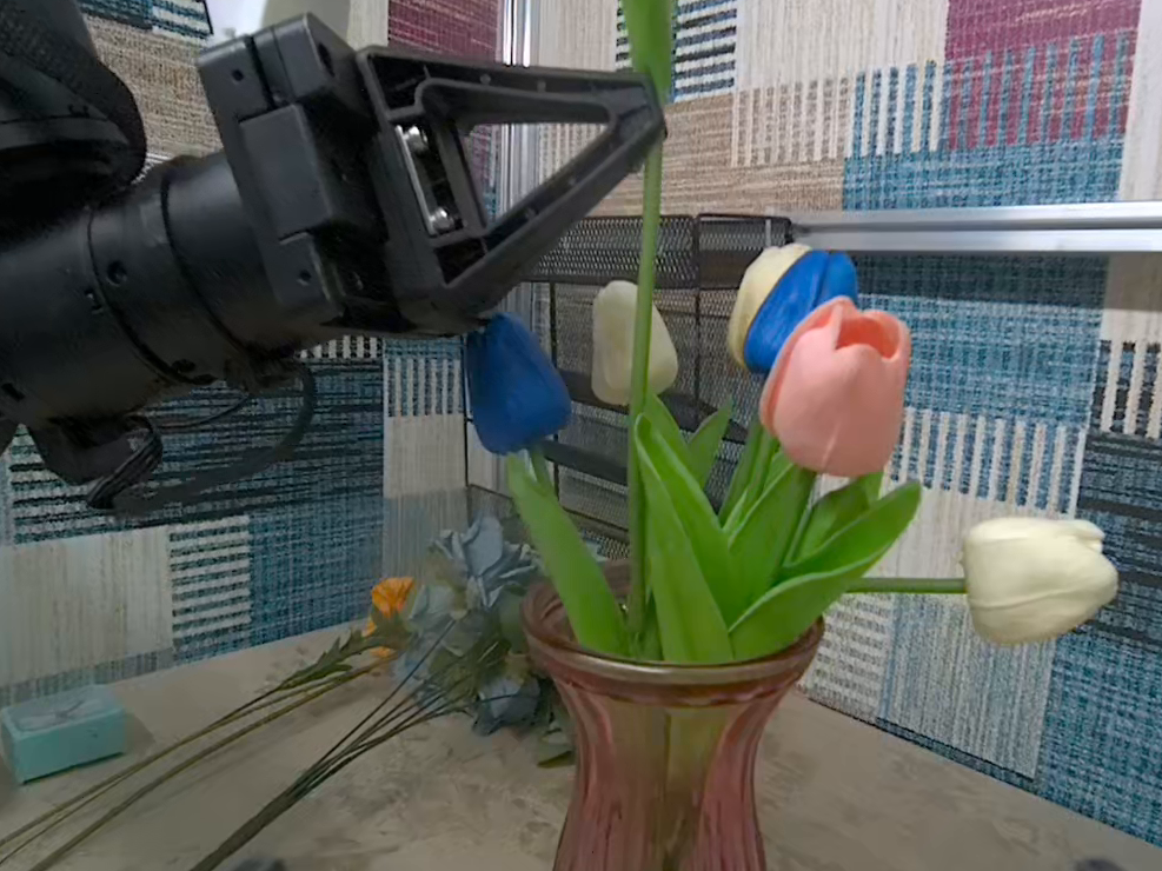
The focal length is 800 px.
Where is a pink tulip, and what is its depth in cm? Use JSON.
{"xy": [843, 366], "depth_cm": 17.8}
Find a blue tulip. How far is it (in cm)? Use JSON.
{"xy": [520, 405], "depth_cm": 25.9}
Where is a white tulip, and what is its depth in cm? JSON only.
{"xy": [1038, 572], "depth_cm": 22.8}
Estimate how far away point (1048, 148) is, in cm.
57.1
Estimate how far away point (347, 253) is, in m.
0.204
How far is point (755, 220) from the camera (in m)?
0.671
